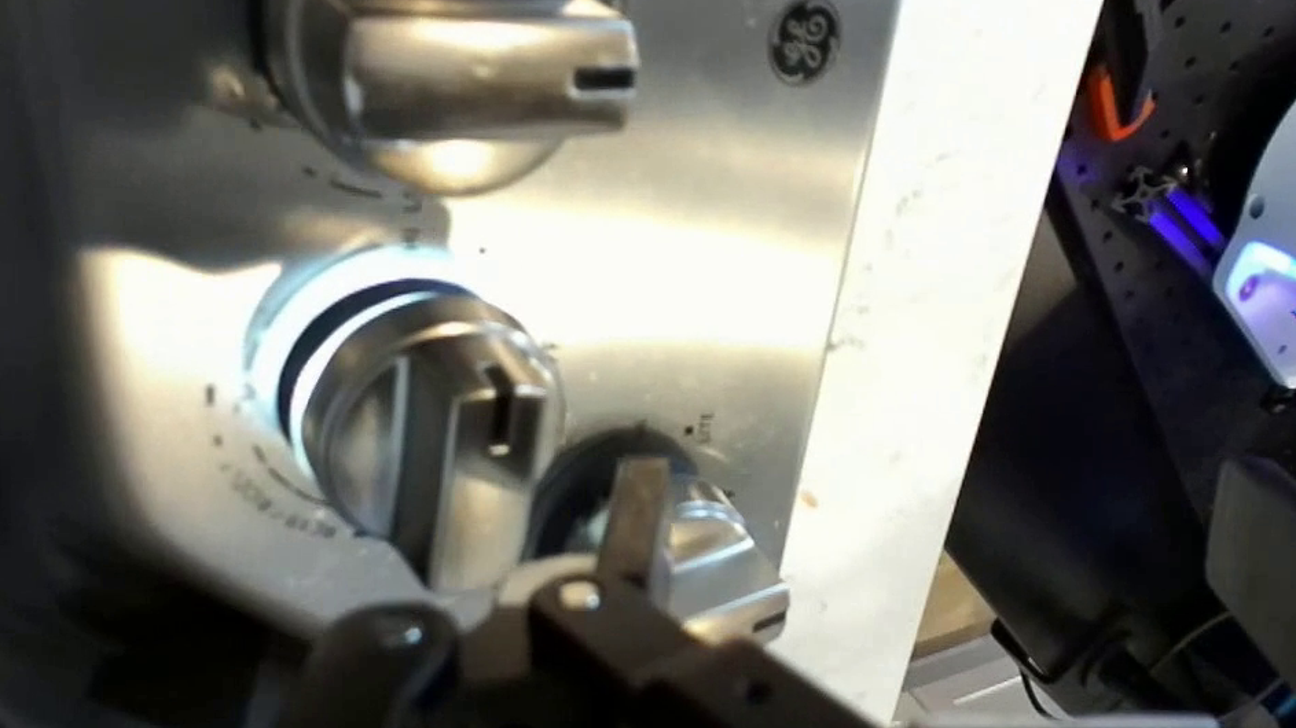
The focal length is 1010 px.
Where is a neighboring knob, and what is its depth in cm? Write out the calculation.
Position in the image: (452, 51)
Opposite edges: (261, 40), (635, 40)
Size in the image = 635 - 261 = 374 px
Real size ≈ 4.9 cm
Distance = focal length · real size / size in the image = 1010 · 4.9 / 374 = 13.2 cm
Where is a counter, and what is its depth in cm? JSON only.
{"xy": [920, 297], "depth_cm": 26.1}
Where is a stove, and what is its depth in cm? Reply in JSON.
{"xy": [686, 175], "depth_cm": 19.3}
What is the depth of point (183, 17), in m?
0.138
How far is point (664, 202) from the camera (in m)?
0.194
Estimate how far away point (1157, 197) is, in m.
0.500
